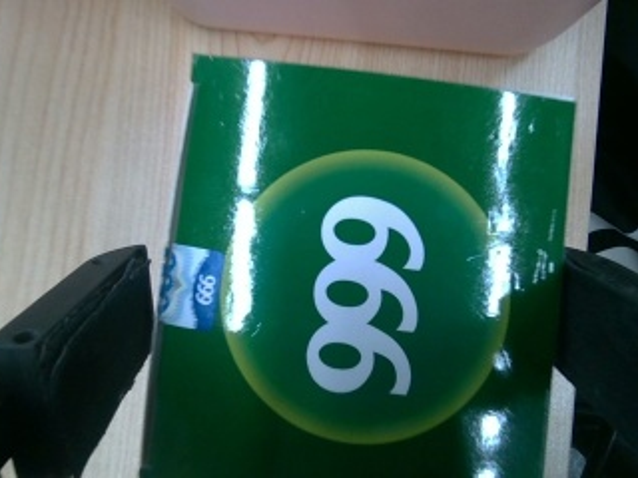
From the surface at (266,132) to the surface at (126,58) it is 11.2 cm.
From the lens, the surface at (547,94) is about 16.7 cm away.
Seen from the camera, the surface at (126,58) lies at a depth of 16.2 cm.
Comparing the surface at (427,383) and the surface at (491,26), the smaller distance from the camera belongs to the surface at (427,383).
The surface at (266,132) has a depth from the camera of 8.3 cm.
Measured from the camera, the surface at (132,224) is 15.9 cm away.
The distance from the surface at (491,26) to the surface at (132,224) is 14.4 cm.
